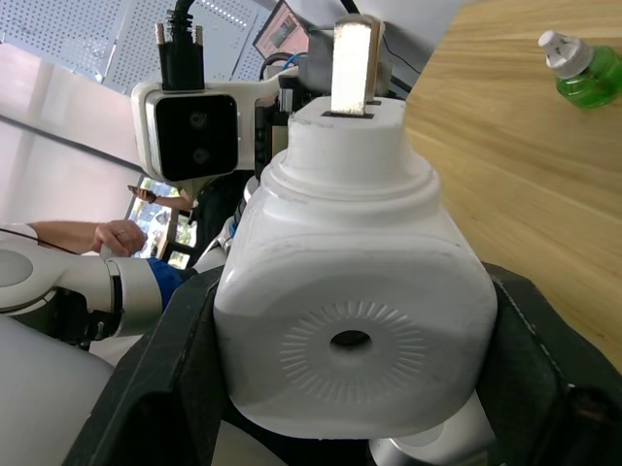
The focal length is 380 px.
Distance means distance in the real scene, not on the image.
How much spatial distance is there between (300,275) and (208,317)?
22 mm

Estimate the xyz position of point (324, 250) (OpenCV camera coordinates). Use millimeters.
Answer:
(3, 3, 66)

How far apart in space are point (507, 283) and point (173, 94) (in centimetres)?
16.0

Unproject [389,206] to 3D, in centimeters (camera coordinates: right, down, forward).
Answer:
(1.4, -0.5, 6.8)

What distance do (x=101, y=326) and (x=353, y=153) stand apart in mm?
306

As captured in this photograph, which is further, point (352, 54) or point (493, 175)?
point (493, 175)

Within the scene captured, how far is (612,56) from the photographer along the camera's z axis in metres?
0.30

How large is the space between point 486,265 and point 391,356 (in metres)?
0.03

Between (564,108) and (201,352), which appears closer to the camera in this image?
(201,352)

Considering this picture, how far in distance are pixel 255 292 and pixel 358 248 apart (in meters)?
0.02

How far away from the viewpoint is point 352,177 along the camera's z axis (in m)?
0.07

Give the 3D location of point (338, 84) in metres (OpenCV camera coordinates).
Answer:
(0.006, -0.030, 0.077)

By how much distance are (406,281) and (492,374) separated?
0.097ft

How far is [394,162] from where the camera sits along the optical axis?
0.07 meters

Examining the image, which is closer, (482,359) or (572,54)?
(482,359)

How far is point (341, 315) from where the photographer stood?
0.233 ft

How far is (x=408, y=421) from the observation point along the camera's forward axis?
85 mm

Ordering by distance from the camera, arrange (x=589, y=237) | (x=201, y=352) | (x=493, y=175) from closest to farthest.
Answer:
(x=201, y=352), (x=589, y=237), (x=493, y=175)

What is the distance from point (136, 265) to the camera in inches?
13.12

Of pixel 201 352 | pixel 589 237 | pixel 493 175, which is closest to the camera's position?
pixel 201 352

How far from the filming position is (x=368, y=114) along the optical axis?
7.7cm

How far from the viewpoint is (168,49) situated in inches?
6.85

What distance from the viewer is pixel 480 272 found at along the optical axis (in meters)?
0.07
